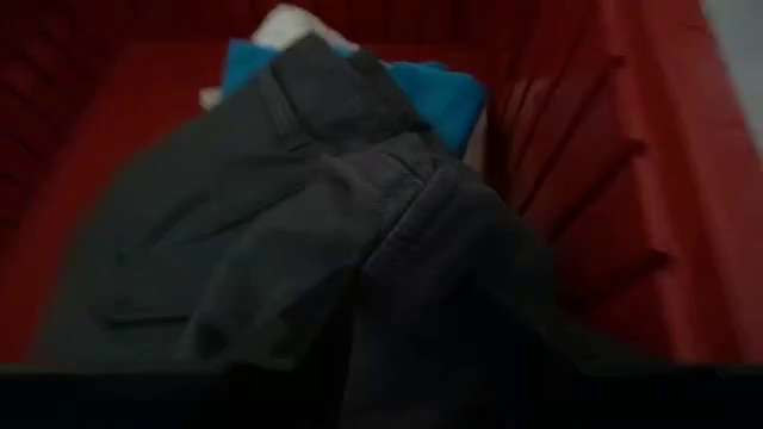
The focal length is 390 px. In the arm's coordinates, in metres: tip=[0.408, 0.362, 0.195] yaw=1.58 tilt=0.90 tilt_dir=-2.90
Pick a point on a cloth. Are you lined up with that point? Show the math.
Cloth: at (407, 263)
Spot straight below the gripper: (422, 289)
Error right in the image ≈ -0.004 m
Error up in the image ≈ 0.006 m
Image right, in the arm's axes = (cos(yaw), sin(yaw)) = (cos(1.58), sin(1.58)) = (-0.009, 1.000)
Image up, in the arm's axes = (-sin(yaw), cos(yaw)) = (-1.000, -0.009)
Move = error right × image right + error up × image up = -0.004 × (-0.009, 1.000) + 0.006 × (-1.000, -0.009) = (-0.006, -0.004) m
New position = tip + move = (0.408, 0.362) + (-0.006, -0.004) = (0.402, 0.358) m
Length of the move = √((-0.006)² + (-0.004)²) = 0.007 m
Lined up (within 0.02 m)? 0.007 < 0.02, so yes
